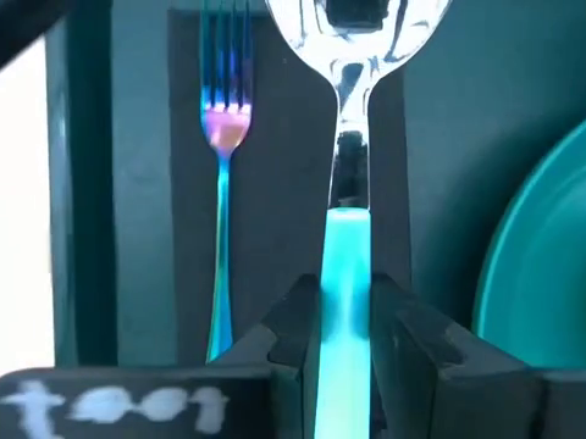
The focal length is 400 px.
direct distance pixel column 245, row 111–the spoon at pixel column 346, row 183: 4.8 inches.
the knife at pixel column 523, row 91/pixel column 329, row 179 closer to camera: Not in view.
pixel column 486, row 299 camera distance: 7.2 inches.
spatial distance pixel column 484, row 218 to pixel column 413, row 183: 1.8 inches.
